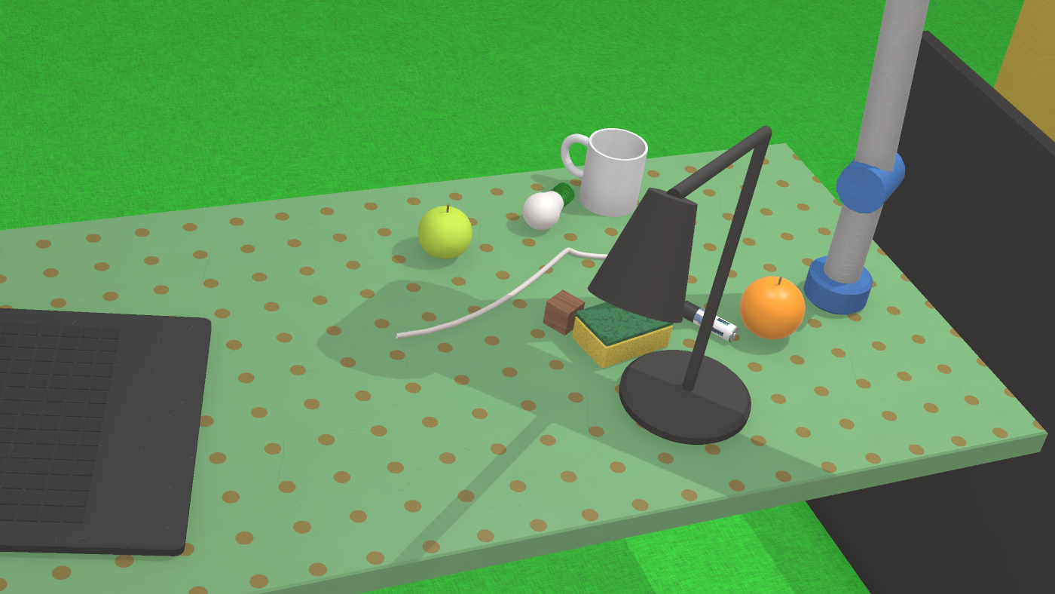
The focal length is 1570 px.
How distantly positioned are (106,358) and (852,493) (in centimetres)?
119.1

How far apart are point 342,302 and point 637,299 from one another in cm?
53.0

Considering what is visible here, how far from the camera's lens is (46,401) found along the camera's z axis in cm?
145.7

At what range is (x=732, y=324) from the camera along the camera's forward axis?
5.497 feet

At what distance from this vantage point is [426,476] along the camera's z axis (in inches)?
57.49

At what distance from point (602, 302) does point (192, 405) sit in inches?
18.37

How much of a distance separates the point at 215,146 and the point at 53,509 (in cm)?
170.5

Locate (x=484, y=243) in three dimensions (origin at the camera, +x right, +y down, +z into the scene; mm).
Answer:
(-48, -60, 1766)

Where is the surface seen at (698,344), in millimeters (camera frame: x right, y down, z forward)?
(169, 47, 1553)

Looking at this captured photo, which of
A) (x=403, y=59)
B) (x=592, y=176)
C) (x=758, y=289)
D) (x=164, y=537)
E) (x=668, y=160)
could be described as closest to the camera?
(x=164, y=537)

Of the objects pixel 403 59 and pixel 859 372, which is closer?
pixel 859 372

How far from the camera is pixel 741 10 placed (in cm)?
372.4

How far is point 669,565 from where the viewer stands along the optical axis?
227.0 centimetres

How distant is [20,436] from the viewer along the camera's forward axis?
1.416 meters

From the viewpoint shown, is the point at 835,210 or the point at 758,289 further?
the point at 835,210

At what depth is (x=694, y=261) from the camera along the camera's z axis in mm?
1788

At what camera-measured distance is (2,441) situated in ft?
4.620
